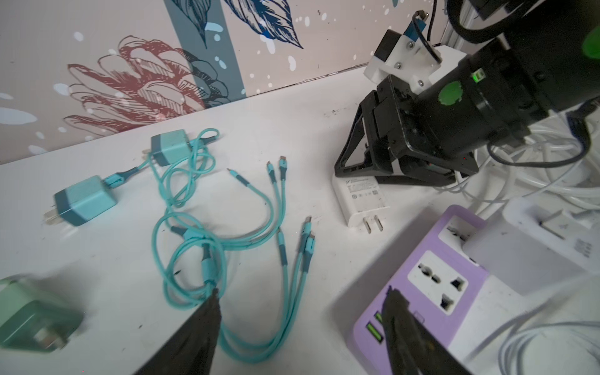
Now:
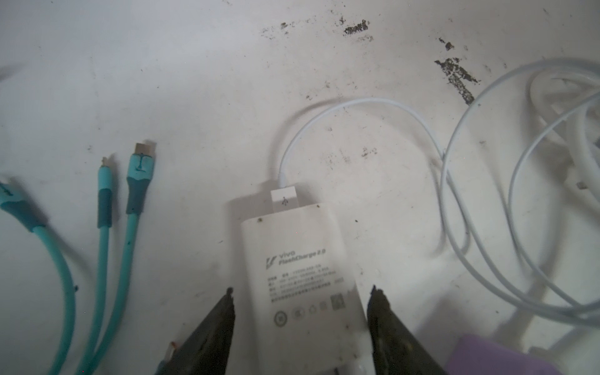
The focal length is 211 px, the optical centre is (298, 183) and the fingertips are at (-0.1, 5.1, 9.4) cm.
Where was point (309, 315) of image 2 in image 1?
[364, 195]
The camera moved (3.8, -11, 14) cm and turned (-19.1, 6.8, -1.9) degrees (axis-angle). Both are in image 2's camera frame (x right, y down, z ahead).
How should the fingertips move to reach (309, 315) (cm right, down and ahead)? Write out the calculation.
Match in image 1: (364, 195)
Lens distortion: small
Corrected for the turn = (364, 195) rotated by (19.1, -6.8, 1.9) degrees = (340, 126)
Parallax in y = 126 - 315 = -189 px
Pixels from centre = 126 - 183 = -57 px
Depth = (focal length × move down - pixels from centre × move ahead) / parallax = (211 × (-11) - (-57) × 14) / (-189) = (-2321 - (-798)) / (-189) = -1523 / (-189) = 8.1 cm
Right of the camera ≈ 0.4 cm
Down from the camera ≈ 4.7 cm
From the fingertips = (right, down, depth) - fingertips = (0.4, 4.7, 8.1) - (-0.1, 5.1, 9.4) = (0.5, -0.4, -1.3) cm
Is that point where the fingertips would close? yes
